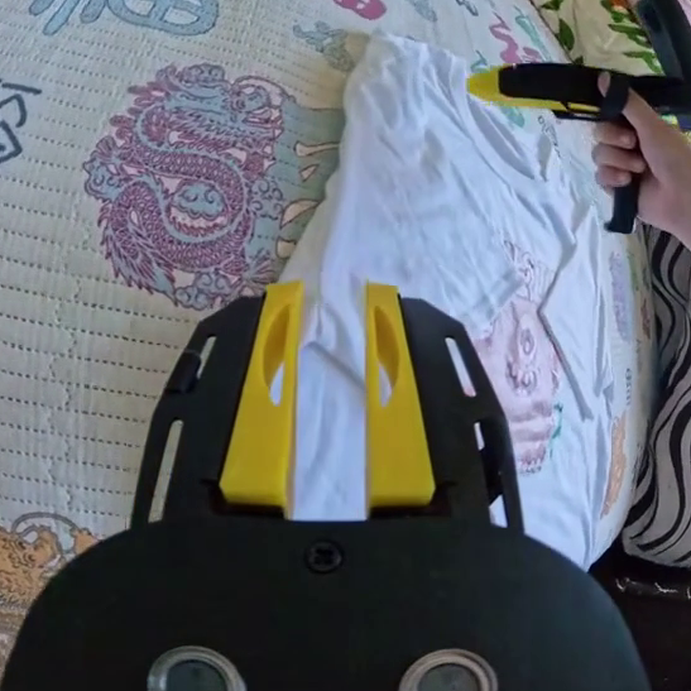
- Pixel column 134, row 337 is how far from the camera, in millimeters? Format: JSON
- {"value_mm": 171}
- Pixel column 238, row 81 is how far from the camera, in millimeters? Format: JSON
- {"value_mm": 196}
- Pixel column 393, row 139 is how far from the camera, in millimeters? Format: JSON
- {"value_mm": 266}
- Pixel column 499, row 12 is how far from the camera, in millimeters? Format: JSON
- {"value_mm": 454}
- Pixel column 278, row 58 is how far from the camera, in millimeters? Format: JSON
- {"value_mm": 214}
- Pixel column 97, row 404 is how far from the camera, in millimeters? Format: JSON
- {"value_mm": 162}
